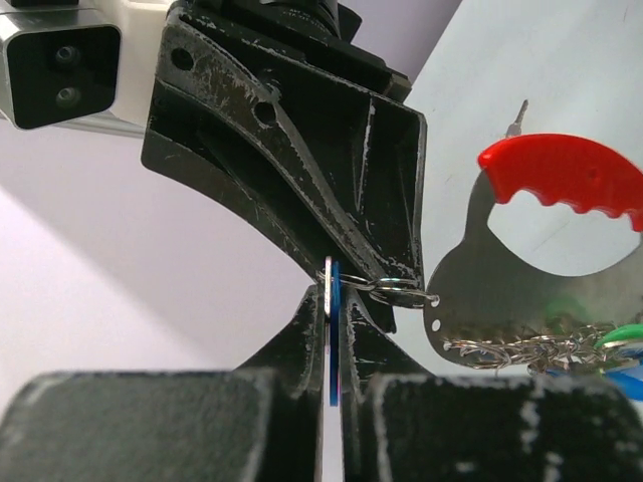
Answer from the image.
Point 569,52 appears at a camera distance of 18.3 inches.
Depth-wise, of point 366,270 and point 463,433, the nearer is point 463,433.
Seen from the camera, of point 414,228 and point 451,72 the further one is point 451,72.
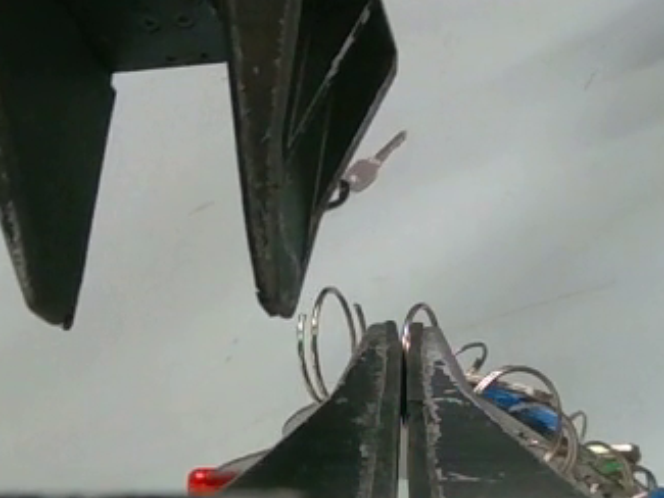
Point 317,152 appears at a camera distance of 8.6 inches.
Depth-wise, of point 9,117 and point 556,207, the nearer is point 9,117.
Seen from the camera, of point 258,158 and point 166,486 the further one is point 166,486.
